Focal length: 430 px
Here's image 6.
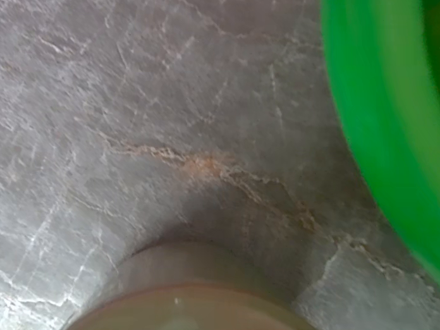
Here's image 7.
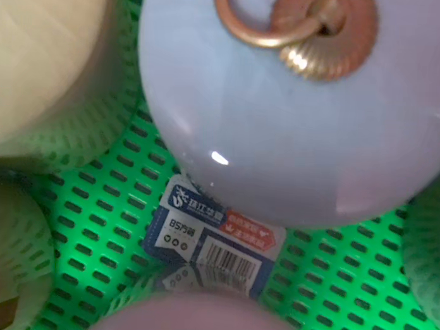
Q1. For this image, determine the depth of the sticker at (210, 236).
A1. I'd say 18.0 cm.

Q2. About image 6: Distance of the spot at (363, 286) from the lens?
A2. Close to 17.2 cm.

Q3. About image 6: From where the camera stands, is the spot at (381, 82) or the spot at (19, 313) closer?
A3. Closer: the spot at (381, 82)

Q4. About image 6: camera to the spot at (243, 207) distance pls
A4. About 16.9 cm from the camera.

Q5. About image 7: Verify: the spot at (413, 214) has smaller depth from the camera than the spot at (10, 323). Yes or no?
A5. No

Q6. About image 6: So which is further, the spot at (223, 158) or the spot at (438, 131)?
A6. The spot at (223, 158), I'd say.

